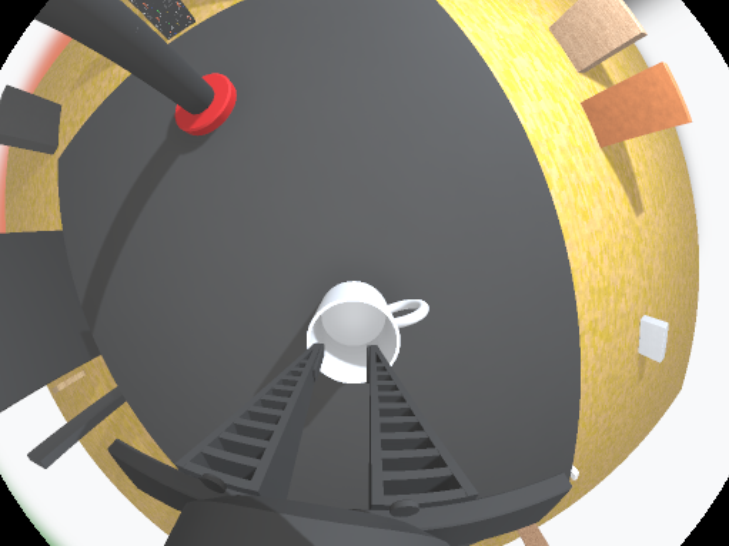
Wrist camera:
distance camera to the mug located at (358, 328): 29.6 centimeters.
point (441, 238) range from camera: 29.0 centimeters.
far object point (477, 6) vs point (233, 67): Point (477, 6).
point (177, 355) camera range: 29.7 centimeters.
point (306, 454) camera distance: 32.4 centimeters.
the mug located at (358, 328) to point (306, 454) straight line: 23.1 centimeters.
